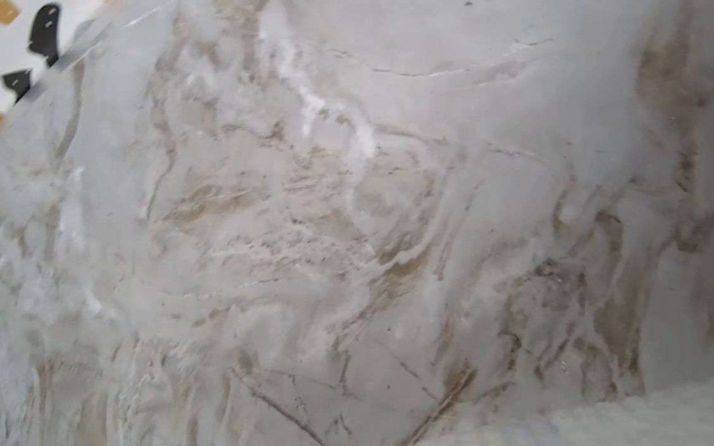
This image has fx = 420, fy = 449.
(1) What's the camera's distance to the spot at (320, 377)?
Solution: The camera is 9.3 in from the spot at (320, 377).
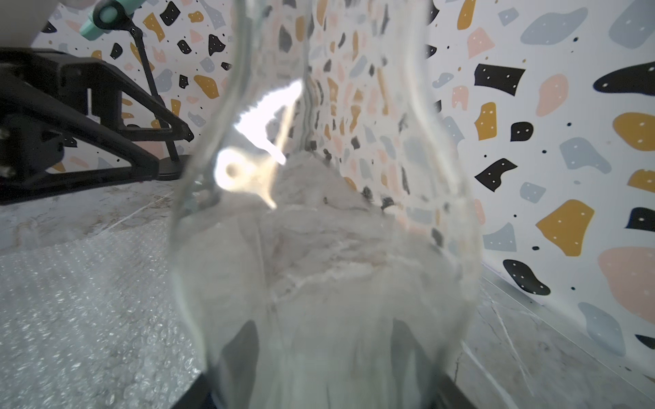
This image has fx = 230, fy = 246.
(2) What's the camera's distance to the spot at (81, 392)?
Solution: The camera is 7.1 in from the spot at (81, 392).
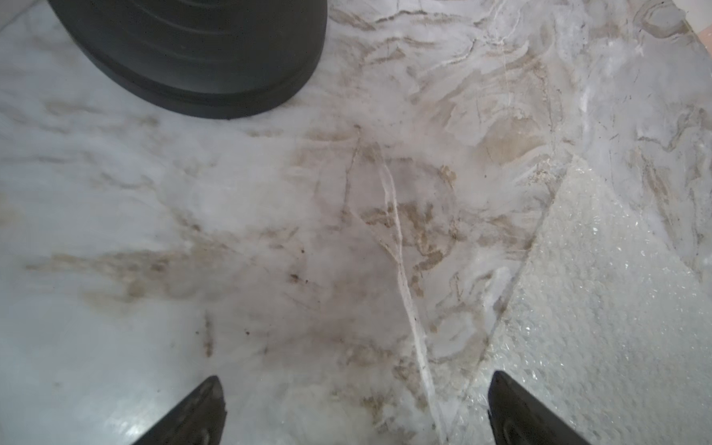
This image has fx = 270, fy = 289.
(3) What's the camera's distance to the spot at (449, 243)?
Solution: The camera is 6.2 in from the spot at (449, 243).
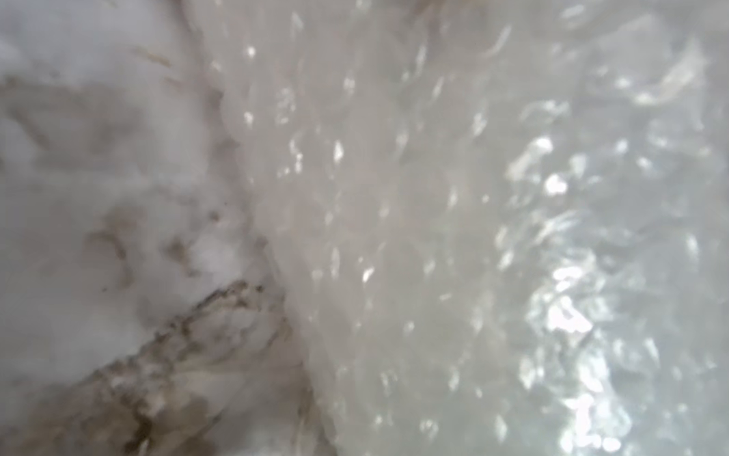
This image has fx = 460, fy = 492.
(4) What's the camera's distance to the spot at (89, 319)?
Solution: The camera is 3.0 in from the spot at (89, 319).
